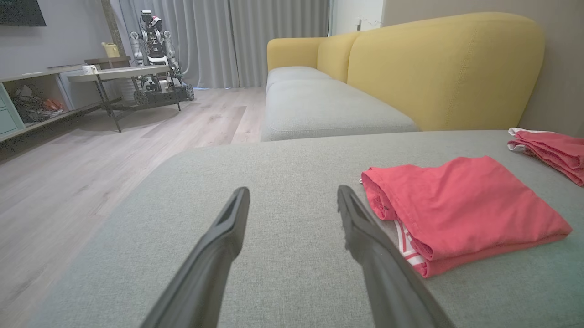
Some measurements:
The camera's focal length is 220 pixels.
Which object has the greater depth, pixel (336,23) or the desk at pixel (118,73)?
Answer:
Pixel (336,23)
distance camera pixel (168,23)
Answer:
3.16 m
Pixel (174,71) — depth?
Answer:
2.64 m
